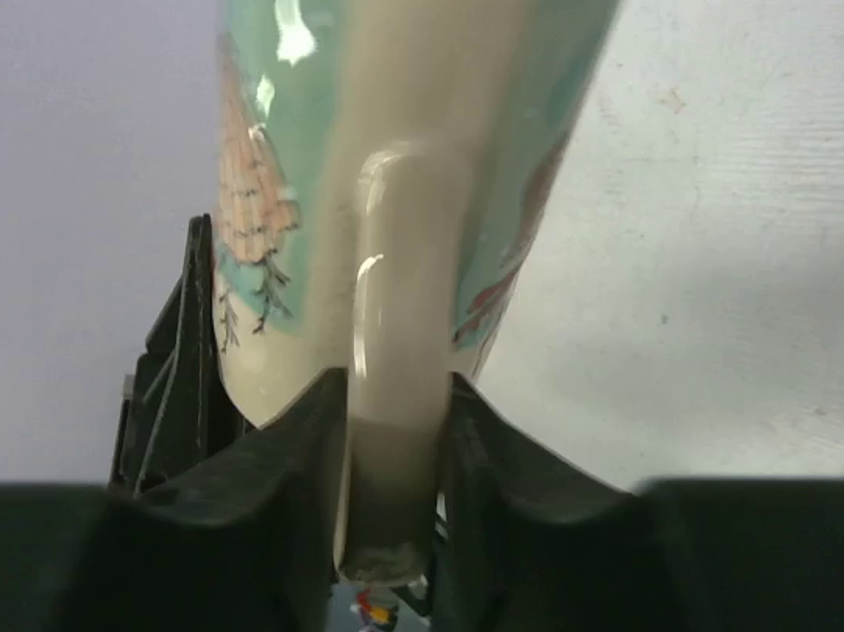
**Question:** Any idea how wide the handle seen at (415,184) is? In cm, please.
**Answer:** ~1.8 cm

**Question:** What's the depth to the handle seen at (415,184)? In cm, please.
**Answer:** ~11.0 cm

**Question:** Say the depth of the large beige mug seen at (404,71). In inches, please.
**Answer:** ~4.0 in

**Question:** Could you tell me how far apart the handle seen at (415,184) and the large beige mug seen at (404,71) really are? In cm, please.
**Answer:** ~1.9 cm

